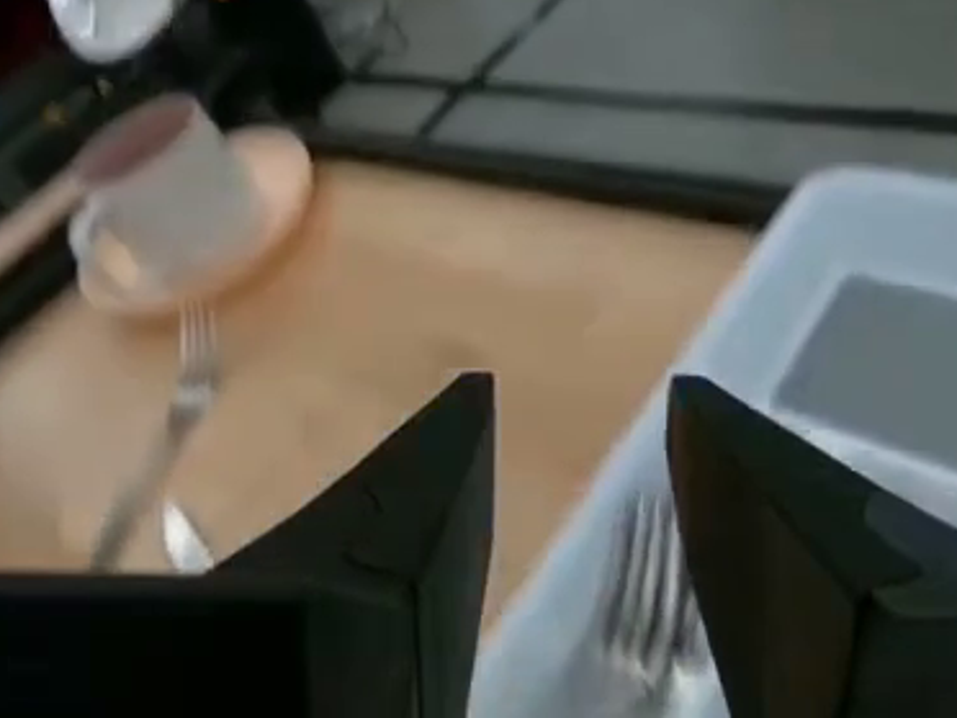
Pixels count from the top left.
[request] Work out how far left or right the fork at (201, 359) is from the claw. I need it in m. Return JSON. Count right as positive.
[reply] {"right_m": -0.197}
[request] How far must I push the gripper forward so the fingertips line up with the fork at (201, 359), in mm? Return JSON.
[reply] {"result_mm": 356}
